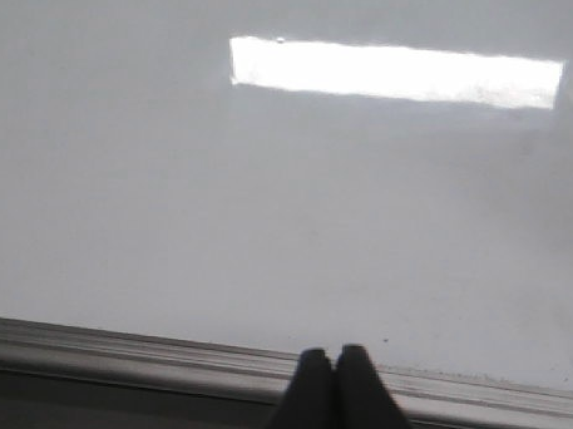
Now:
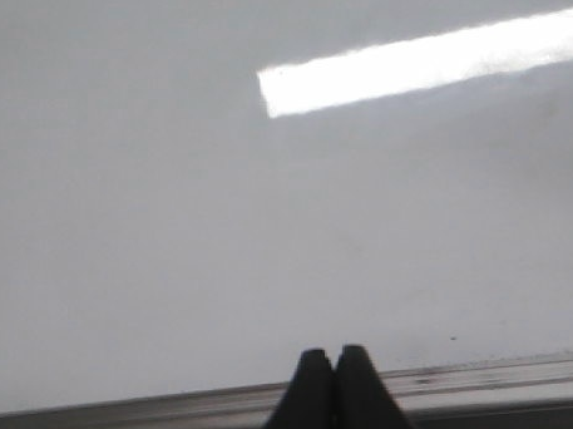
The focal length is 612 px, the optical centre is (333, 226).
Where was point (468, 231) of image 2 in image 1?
[423, 241]
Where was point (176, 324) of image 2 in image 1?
[110, 260]
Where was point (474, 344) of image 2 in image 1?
[402, 350]
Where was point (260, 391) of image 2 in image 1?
[180, 347]
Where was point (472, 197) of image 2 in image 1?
[435, 210]
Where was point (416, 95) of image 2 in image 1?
[407, 99]
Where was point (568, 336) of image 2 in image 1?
[491, 363]
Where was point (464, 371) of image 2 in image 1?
[386, 374]
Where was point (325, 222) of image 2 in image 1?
[288, 198]
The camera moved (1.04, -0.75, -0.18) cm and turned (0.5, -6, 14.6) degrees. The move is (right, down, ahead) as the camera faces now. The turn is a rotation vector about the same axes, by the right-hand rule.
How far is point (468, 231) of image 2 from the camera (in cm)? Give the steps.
Match in image 1: (423, 241)
Lens distortion: small
With the camera's turn undone = (423, 241) rotated by (-0.5, 6, -14.6) degrees = (491, 215)
Shift in x = 491 - 468 = 23 px
Pixels from centre = 491 - 333 = 158 px
Depth = (focal length * move right - pixels from centre * move ahead) / shift = (612 * 1.04 - 158 * (-0.18)) / 23 = (636.48 - (-28.44)) / 23 = 664.92 / 23 = 28.9 cm
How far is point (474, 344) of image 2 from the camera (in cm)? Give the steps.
Match in image 1: (402, 350)
Lens distortion: small
With the camera's turn undone = (402, 350) rotated by (-0.5, 6, -14.6) degrees = (498, 328)
Shift in x = 498 - 474 = 24 px
Pixels from centre = 498 - 333 = 165 px
Depth = (focal length * move right - pixels from centre * move ahead) / shift = (612 * 1.04 - 165 * (-0.18)) / 24 = (636.48 - (-29.7)) / 24 = 666.18 / 24 = 27.8 cm
